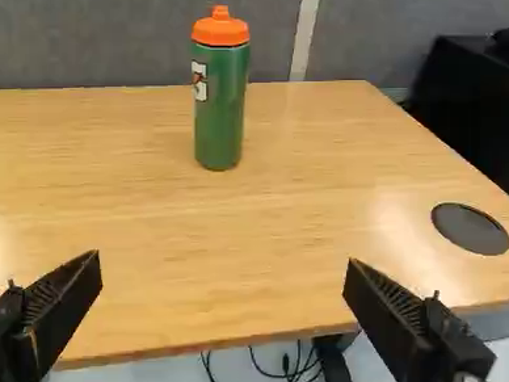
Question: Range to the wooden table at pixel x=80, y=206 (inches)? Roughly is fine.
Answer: roughly 16 in

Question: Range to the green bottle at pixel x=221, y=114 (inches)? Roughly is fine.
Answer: roughly 17 in

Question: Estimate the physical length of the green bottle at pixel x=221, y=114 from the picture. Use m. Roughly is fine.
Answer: roughly 0.22 m

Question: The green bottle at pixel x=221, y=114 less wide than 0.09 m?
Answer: yes

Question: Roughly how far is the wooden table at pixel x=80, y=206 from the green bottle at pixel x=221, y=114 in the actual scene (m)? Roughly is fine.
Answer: roughly 0.22 m

